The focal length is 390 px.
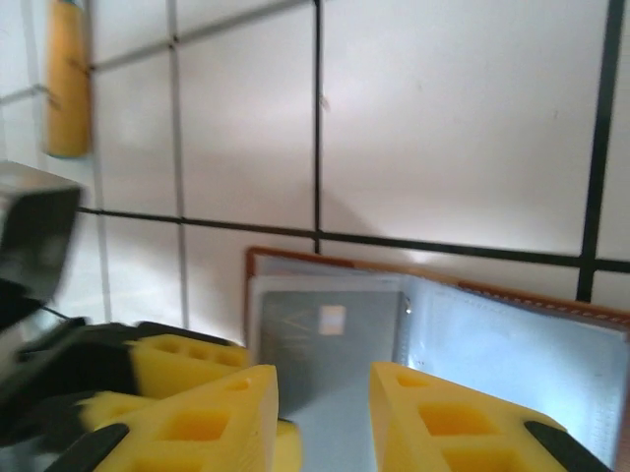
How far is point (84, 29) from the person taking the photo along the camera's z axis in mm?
261

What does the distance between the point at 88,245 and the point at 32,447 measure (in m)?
0.24

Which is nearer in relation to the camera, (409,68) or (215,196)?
(409,68)

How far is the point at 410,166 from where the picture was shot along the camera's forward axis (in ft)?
0.47

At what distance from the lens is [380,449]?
0.08 m

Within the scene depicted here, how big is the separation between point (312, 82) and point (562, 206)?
0.349ft

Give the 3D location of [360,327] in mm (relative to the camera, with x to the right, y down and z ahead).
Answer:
(17, 33, 144)

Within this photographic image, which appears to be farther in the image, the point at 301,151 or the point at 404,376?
the point at 301,151

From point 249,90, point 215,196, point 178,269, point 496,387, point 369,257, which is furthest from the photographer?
point 178,269

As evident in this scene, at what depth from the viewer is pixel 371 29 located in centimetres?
14.6

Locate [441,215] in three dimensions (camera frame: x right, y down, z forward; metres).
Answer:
(0.046, -0.009, 0.140)

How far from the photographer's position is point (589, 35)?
109 mm

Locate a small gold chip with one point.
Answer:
(333, 319)

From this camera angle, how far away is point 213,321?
22.4cm

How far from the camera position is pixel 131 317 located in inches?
11.03

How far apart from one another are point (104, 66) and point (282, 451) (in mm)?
268

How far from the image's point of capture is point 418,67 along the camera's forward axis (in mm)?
138

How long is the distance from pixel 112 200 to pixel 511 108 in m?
0.26
